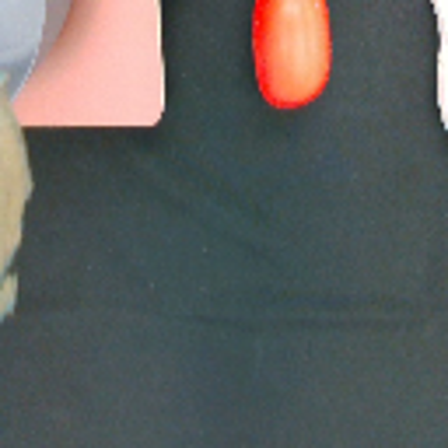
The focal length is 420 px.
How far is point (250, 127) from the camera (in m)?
0.327
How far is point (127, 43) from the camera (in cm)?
26.9
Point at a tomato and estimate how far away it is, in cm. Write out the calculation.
Pixel: (292, 50)
Edge pixels: (253, 54), (330, 54)
Apparent size = 330 - 253 = 77 px
Actual size ≈ 5.0 cm
Distance from the camera = focal length · actual size / apparent size = 420 · 5.0 / 77 = 27.3 cm
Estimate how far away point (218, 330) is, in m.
0.384
